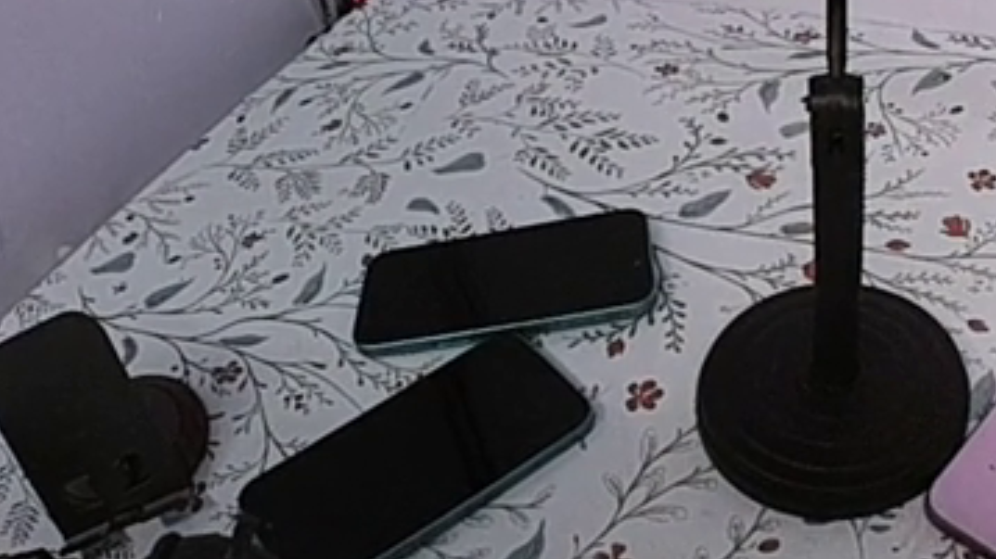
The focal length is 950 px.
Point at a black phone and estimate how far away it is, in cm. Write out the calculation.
Pixel: (580, 268)
Endpoints: (360, 307), (651, 258)
Span in the image = √((651 − 360)² + (307 − 258)²) = 295 px
Real span ≈ 14.4 cm
Distance from the camera = focal length × real span ÷ span in the image = 950 × 14.4 ÷ 295 = 46.4 cm
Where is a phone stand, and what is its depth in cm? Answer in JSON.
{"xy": [836, 385], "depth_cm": 34.4}
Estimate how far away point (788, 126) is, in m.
0.506
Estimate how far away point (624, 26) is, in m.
0.634
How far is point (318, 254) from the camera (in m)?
0.523
